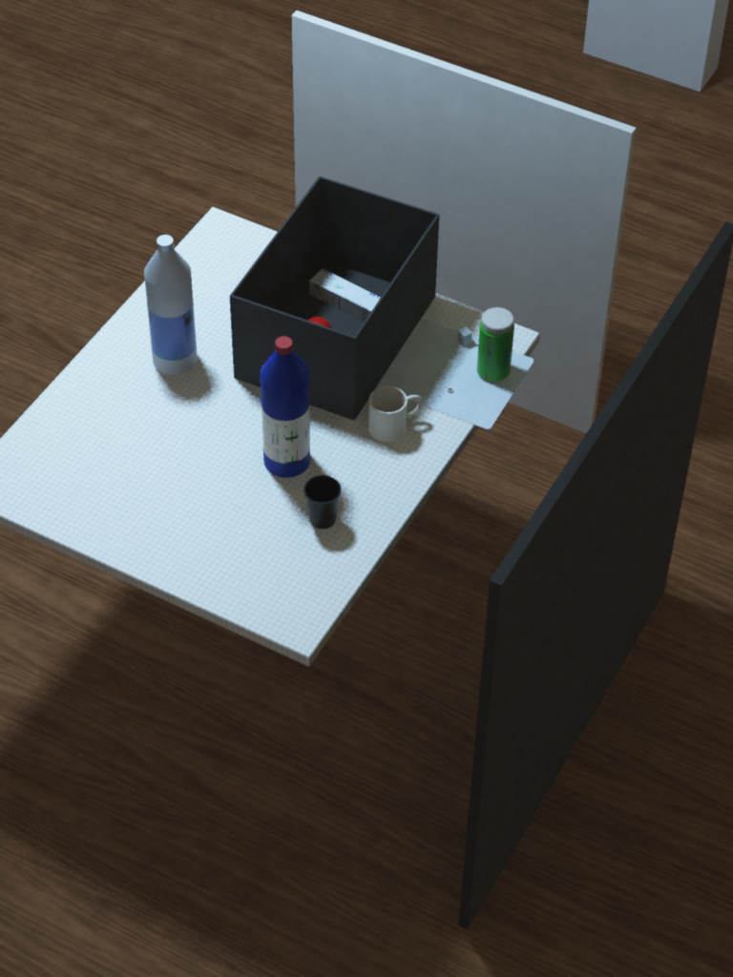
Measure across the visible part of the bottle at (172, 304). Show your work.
True size ≈ 8.6 cm
Edge pixels: (147, 306), (193, 303)
Size in pixels = √((193 − 147)² + (306 − 303)²) = 46 px
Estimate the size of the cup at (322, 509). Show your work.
True size ≈ 9.7 cm
Edge pixels: (322, 475), (322, 529)
Size in pixels = 529 − 475 = 54 px
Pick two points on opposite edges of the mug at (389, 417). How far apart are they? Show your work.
True size ≈ 10.4 cm
Edge pixels: (381, 441), (400, 389)
Size in pixels = √((400 − 381)² + (441 − 389)²) = 55 px
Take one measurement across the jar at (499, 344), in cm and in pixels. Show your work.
True size ≈ 6.4 cm
Edge pixels: (478, 343), (511, 345)
Size in pixels = √((511 − 478)² + (345 − 343)²) = 33 px
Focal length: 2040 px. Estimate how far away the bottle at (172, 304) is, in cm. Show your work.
Depth = focal length × true size / size in pixels = 2040 × 8.6 / 46 = 381.4 cm
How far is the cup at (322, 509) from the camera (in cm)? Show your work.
Depth = focal length × true size / size in pixels = 2040 × 9.7 / 54 = 366.4 cm
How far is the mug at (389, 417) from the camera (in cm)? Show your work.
Depth = focal length × true size / size in pixels = 2040 × 10.4 / 55 = 385.7 cm
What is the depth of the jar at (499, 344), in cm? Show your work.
Depth = focal length × true size / size in pixels = 2040 × 6.4 / 33 = 395.6 cm
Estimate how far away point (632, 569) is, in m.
3.985
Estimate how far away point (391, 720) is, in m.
4.196
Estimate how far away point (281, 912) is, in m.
3.902
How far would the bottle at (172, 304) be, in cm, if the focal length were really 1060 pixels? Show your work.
Depth = focal length × true size / size in pixels = 1060 × 8.6 / 46 = 198.2 cm
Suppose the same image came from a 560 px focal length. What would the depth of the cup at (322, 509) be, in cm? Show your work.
Depth = focal length × true size / size in pixels = 560 × 9.7 / 54 = 100.6 cm
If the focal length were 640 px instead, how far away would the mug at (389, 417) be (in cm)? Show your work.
Depth = focal length × true size / size in pixels = 640 × 10.4 / 55 = 121.0 cm
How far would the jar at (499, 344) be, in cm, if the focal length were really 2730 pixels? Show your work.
Depth = focal length × true size / size in pixels = 2730 × 6.4 / 33 = 529.5 cm
